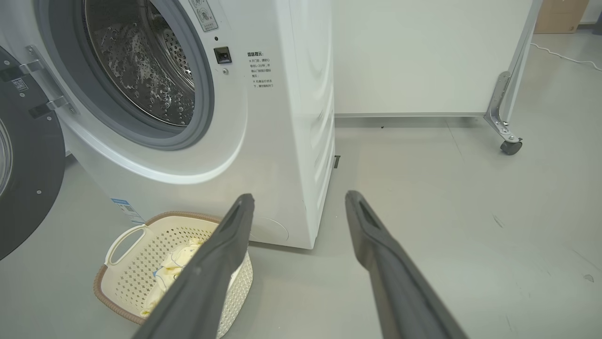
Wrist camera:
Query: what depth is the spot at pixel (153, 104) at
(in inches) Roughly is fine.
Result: 22
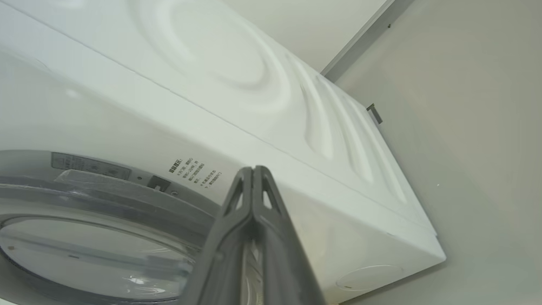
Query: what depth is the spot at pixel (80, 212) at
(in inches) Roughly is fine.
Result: 8
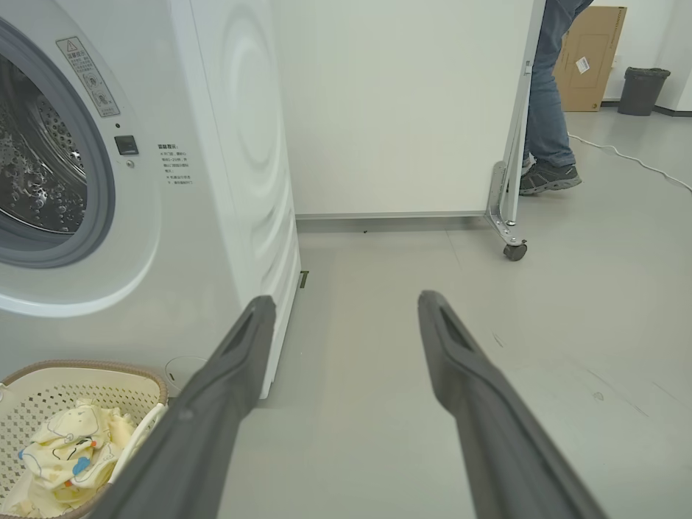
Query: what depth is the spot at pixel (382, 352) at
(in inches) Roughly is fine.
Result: 30
